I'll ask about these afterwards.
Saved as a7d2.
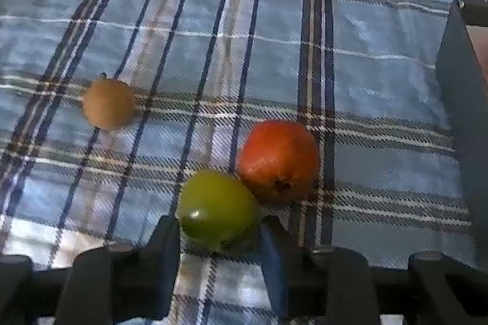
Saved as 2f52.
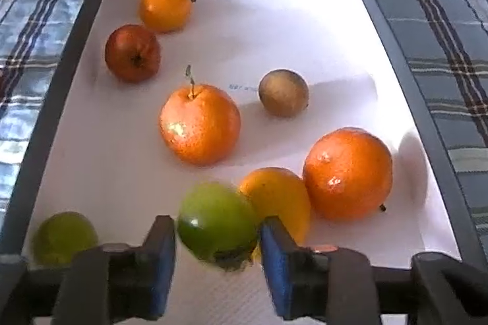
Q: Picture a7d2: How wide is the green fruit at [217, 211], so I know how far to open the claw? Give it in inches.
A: 1 inch.
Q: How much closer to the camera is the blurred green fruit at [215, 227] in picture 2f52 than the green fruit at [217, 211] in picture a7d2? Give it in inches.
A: 1 inch.
